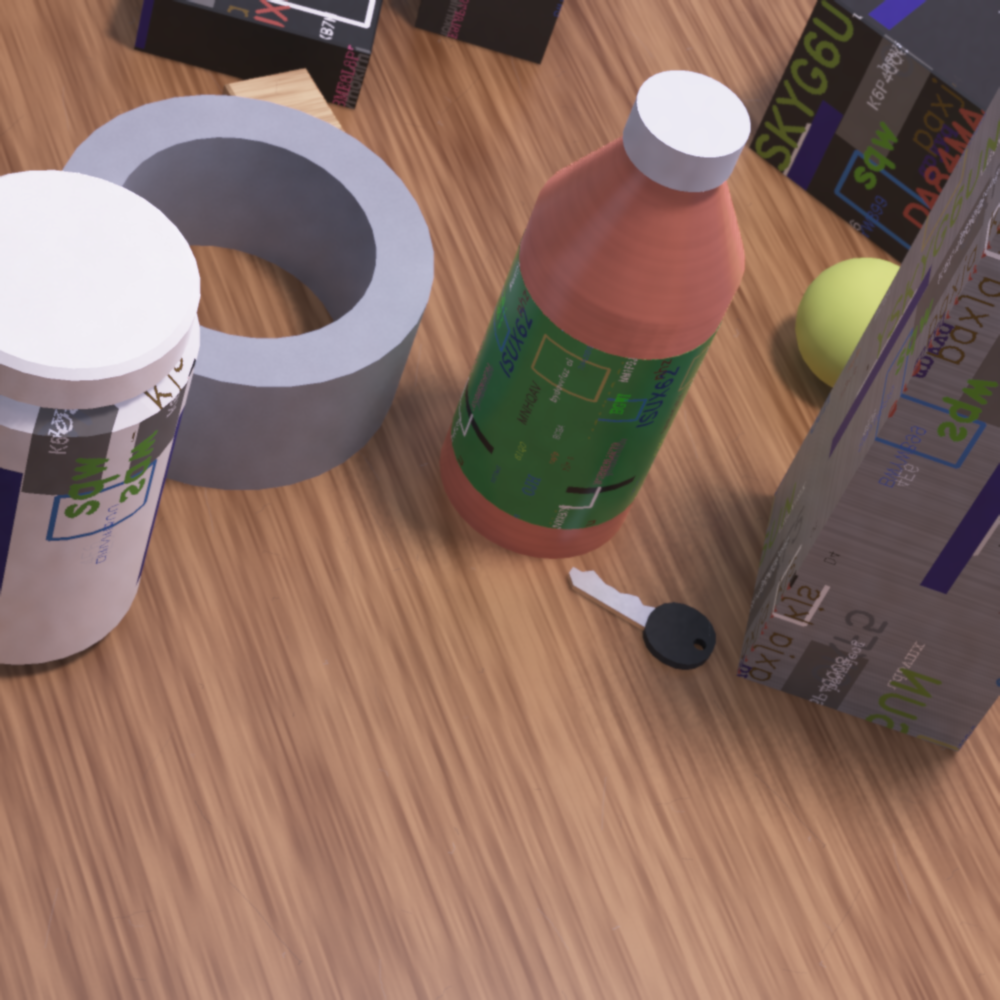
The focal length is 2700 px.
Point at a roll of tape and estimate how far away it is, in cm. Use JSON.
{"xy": [298, 225], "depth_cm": 81.2}
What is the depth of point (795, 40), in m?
0.953
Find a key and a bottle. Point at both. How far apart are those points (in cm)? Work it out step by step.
Key: pixel (657, 623), depth ≈ 77.9 cm
Bottle: pixel (601, 326), depth ≈ 70.7 cm
Offset across the image ≈ 8.3 cm
Depth offset = 77.9 − 70.7 = 7.2 cm
Distance = √(offset across the image² + depth offset²) = √(8.3² + 7.2²) = 11.0 cm
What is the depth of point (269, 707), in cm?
73.3
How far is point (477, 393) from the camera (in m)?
0.761
